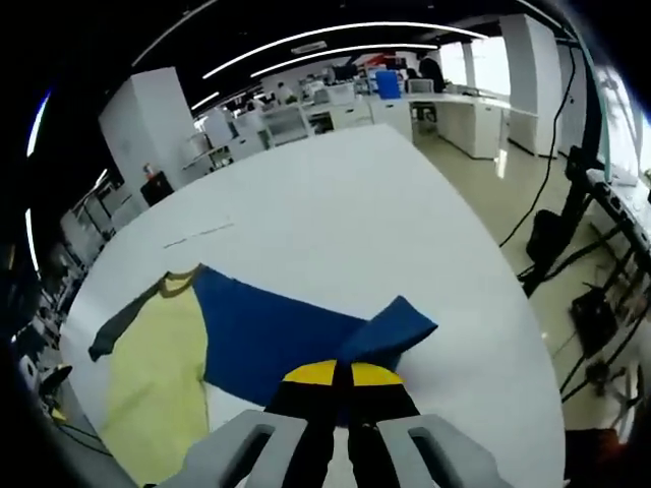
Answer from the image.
Of the blue sleeve seen at (275,331) and the collar seen at (181,280), which has the smaller depth? Reply in plain English. Comparing the blue sleeve seen at (275,331) with the collar seen at (181,280), the nearer to the camera is the blue sleeve.
Which one is closer up, the spot at pixel (248,356) or the spot at pixel (378,354)? Reply in plain English. Checking the spot at pixel (248,356) against the spot at pixel (378,354), the one with less depth is the spot at pixel (378,354).
Which is closer to the camera if you compare the spot at pixel (236,183) and the spot at pixel (483,259)? Reply in plain English. In the depth comparison of the spot at pixel (236,183) and the spot at pixel (483,259), the closer one is the spot at pixel (483,259).
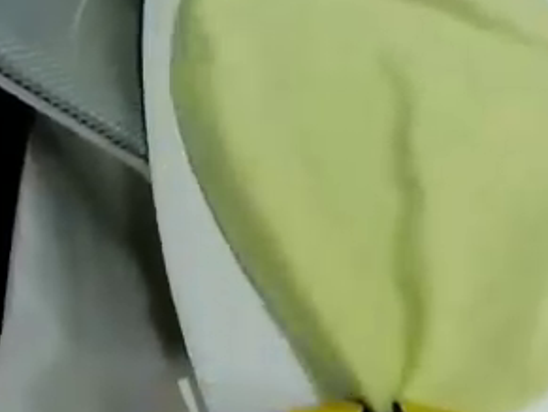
Of the spot at pixel (516,350) and the spot at pixel (100,14), which has the smaller depth? Reply in plain English. Comparing the spot at pixel (516,350) with the spot at pixel (100,14), the nearer to the camera is the spot at pixel (516,350).
Which one is closer up, the spot at pixel (144,164) or the spot at pixel (449,245)? Reply in plain English. Checking the spot at pixel (144,164) against the spot at pixel (449,245), the one with less depth is the spot at pixel (449,245).
Which is closer to the camera if you compare the spot at pixel (533,8) and the spot at pixel (452,399)? Reply in plain English. In the depth comparison of the spot at pixel (533,8) and the spot at pixel (452,399), the closer one is the spot at pixel (452,399).
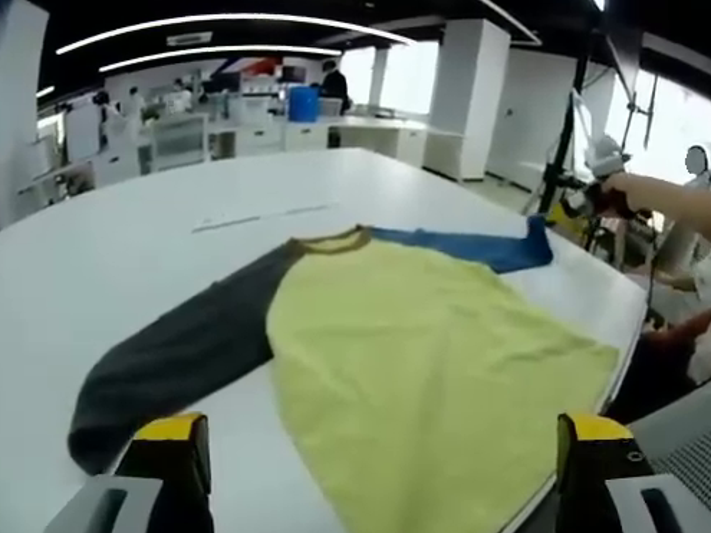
Of the spot at pixel (296,79) and the spot at pixel (378,526), which has the smaller depth? Reply in plain English. Comparing the spot at pixel (296,79) with the spot at pixel (378,526), the nearer to the camera is the spot at pixel (378,526).
Which one is closer up, the spot at pixel (458,279) or the spot at pixel (289,315)? Reply in plain English. Checking the spot at pixel (458,279) against the spot at pixel (289,315), the one with less depth is the spot at pixel (289,315).
Which is closer to the camera if you compare the spot at pixel (407,131) and the spot at pixel (279,323)? Reply in plain English. In the depth comparison of the spot at pixel (407,131) and the spot at pixel (279,323), the closer one is the spot at pixel (279,323).
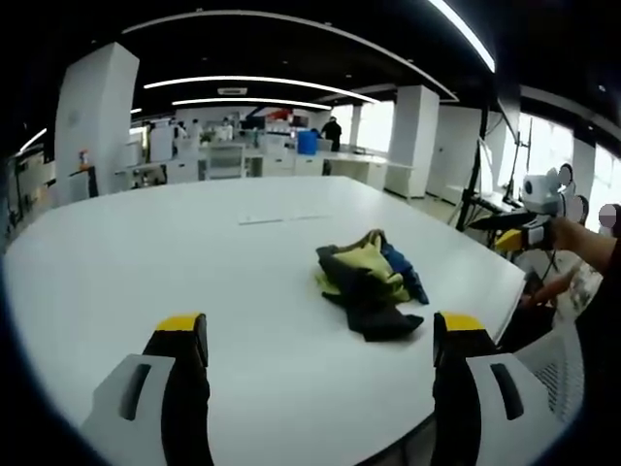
Of the white table seen at (194,243) and the crumpled garment seen at (370,282), which has the smaller depth? Reply in plain English. Comparing the white table seen at (194,243) with the crumpled garment seen at (370,282), the nearer to the camera is the crumpled garment.
Which one is closer up, the black stand seen at (475,175) or the spot at pixel (409,376)? Reply in plain English. Checking the black stand seen at (475,175) against the spot at pixel (409,376), the one with less depth is the spot at pixel (409,376).
Which is closer to the camera if you compare the spot at pixel (152,178) and the spot at pixel (422,231)? Reply in plain English. In the depth comparison of the spot at pixel (152,178) and the spot at pixel (422,231), the closer one is the spot at pixel (422,231).
